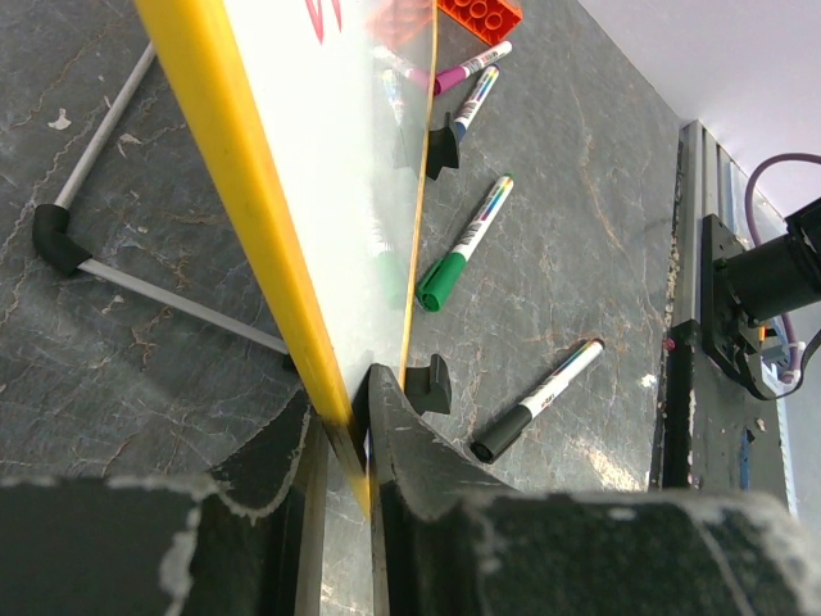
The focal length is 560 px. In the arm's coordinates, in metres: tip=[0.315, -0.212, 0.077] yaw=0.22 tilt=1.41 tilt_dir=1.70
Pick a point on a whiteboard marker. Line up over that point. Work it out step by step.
Whiteboard marker: at (499, 435)
Where the gripper would land: (253, 442)
Gap right in the picture ≈ 0.119 m
Gap up in the picture ≈ 0.019 m
Picture right, in the arm's axes = (cos(yaw), sin(yaw)) = (cos(0.22), sin(0.22)) = (0.976, 0.218)
Picture up, in the arm's axes = (-sin(yaw), cos(yaw)) = (-0.218, 0.976)
Move = gap right × picture right + gap up × picture up = 0.119 × (0.976, 0.218) + 0.019 × (-0.218, 0.976) = (0.112, 0.044) m
Goal = tip + move = (0.315, -0.212) + (0.112, 0.044) = (0.427, -0.168) m
Length of the move = √(0.112² + 0.044²) = 0.120 m
Lined up to begin with (within 0.02 m)? 0.120 ≥ 0.02, so no
